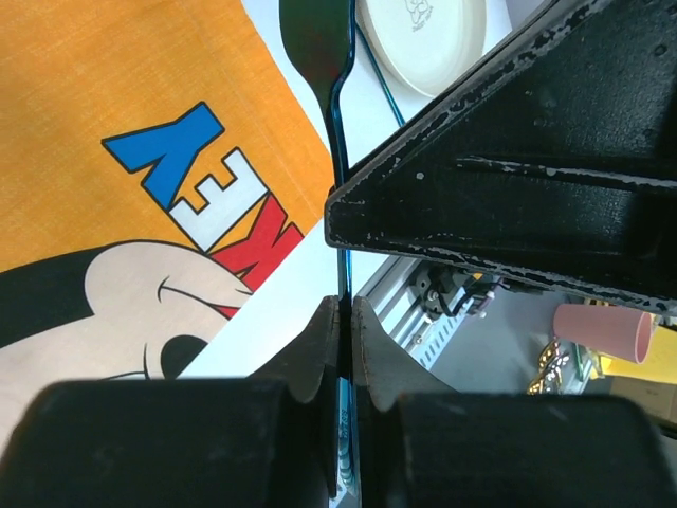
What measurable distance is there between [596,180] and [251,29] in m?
0.303

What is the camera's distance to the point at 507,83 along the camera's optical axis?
81mm

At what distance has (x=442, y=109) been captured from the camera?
8.5cm

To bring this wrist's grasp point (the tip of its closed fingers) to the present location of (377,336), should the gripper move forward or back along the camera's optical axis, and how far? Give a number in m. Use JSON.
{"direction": "back", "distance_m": 0.045}

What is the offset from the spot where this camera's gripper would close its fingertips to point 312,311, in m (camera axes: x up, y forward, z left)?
(-0.033, 0.227, 0.029)

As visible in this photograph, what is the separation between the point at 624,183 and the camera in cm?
7.7

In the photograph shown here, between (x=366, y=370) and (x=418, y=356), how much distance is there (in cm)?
42.1

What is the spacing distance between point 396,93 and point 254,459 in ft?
1.429

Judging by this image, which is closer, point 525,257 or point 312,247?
point 525,257

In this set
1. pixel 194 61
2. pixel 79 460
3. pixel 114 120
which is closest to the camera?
pixel 79 460

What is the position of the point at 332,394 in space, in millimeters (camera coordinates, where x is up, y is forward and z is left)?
(-24, 72, 2)

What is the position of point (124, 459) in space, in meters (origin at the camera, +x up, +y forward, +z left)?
(-0.015, 0.030, 0.016)

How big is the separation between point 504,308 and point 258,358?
40.9cm

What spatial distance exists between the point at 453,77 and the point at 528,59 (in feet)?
1.418

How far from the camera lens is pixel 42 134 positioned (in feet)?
0.763

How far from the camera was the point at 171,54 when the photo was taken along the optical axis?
0.900 ft

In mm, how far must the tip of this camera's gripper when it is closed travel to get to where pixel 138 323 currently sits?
192

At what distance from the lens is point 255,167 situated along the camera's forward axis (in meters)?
0.323

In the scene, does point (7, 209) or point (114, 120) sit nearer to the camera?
point (7, 209)

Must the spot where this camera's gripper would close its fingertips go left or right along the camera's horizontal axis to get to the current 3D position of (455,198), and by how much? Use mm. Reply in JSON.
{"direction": "right", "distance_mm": 24}

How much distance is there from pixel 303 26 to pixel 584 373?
914 mm

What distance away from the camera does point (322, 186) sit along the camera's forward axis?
0.369 meters

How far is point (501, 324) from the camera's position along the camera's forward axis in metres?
0.611

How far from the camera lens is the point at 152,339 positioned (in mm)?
285

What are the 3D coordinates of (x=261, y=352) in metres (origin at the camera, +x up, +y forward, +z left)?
(-0.082, 0.345, 0.069)

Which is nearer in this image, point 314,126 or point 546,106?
point 546,106

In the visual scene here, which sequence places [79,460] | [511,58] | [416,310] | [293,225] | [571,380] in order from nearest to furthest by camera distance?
[79,460], [511,58], [293,225], [416,310], [571,380]
